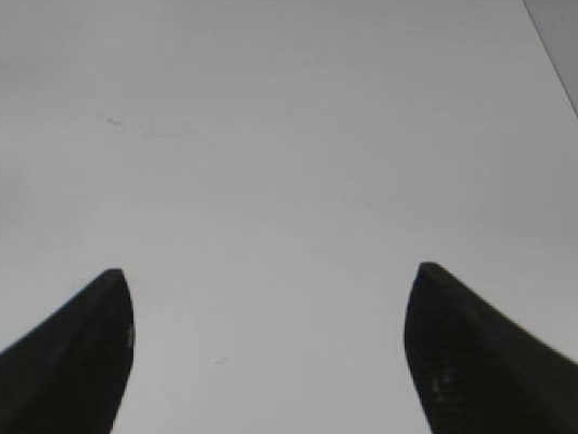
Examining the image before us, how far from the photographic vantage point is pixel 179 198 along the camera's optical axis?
1.289ft

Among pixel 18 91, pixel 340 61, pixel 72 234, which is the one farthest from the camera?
pixel 340 61

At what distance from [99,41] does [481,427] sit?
0.495 metres

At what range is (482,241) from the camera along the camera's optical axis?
39.0 centimetres

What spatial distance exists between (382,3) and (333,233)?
0.302 metres

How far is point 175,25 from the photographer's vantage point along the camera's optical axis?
1.683 ft

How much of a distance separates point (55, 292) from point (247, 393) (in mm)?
141

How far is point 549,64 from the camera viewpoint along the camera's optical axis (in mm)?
517

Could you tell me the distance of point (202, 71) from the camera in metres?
0.477

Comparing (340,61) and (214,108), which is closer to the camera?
(214,108)

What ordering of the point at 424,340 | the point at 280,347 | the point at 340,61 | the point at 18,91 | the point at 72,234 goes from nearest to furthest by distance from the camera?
the point at 424,340, the point at 280,347, the point at 72,234, the point at 18,91, the point at 340,61

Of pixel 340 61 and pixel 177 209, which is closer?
pixel 177 209

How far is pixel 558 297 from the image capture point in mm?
368

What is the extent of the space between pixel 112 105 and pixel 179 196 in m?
0.116

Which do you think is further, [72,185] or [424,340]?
[72,185]

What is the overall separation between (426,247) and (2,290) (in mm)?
288

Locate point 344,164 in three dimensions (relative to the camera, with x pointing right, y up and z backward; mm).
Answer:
(45, 43, -424)

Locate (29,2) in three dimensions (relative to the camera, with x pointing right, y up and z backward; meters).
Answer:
(-0.258, 0.213, -0.518)

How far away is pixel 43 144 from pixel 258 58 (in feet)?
0.673

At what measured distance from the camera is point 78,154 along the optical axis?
16.16 inches

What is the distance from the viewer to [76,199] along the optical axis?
38.6cm

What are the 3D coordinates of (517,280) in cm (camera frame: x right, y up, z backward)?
(15.8, -4.4, -37.3)

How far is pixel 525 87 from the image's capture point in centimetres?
49.3
